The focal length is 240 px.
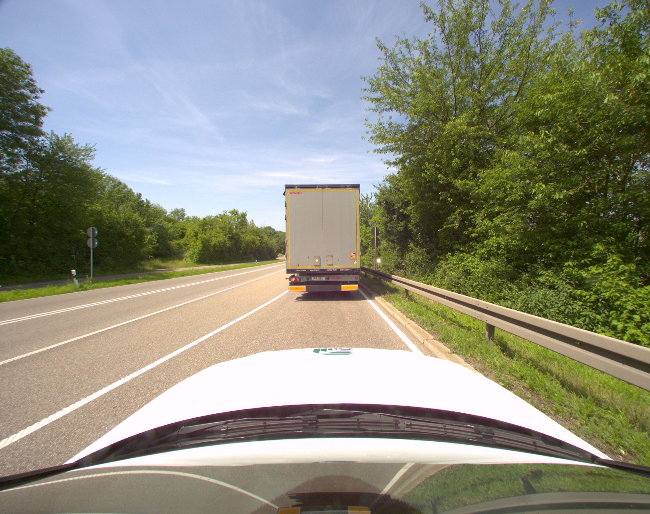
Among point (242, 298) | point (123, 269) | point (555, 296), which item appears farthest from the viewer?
point (123, 269)

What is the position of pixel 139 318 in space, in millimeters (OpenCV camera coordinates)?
(-4793, 1567, 6123)

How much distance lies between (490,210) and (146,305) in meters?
11.6

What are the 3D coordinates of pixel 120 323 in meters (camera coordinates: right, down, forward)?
(-4.81, 1.55, 5.61)

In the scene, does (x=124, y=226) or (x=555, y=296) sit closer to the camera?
(x=555, y=296)

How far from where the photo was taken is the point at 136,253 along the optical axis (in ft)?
89.8

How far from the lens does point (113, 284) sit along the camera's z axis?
1392 centimetres

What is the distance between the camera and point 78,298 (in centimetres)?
952

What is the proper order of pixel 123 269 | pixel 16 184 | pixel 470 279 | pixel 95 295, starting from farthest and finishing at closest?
pixel 123 269 → pixel 16 184 → pixel 95 295 → pixel 470 279

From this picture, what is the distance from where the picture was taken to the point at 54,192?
17.3m

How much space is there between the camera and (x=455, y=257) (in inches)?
358

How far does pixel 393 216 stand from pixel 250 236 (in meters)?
67.4

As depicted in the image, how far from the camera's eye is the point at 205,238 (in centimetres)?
4295

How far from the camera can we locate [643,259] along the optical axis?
4.98m

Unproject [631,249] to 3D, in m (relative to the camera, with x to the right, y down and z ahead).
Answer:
(5.92, -0.12, 4.76)

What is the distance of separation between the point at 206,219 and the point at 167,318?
255 feet

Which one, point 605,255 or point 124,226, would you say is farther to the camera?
point 124,226

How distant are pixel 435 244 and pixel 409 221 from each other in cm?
241

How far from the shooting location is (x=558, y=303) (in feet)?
15.9

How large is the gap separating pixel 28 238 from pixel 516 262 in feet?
103

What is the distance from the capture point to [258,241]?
7471 cm

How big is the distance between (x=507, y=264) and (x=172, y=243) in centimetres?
5718

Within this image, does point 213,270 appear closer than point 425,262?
No
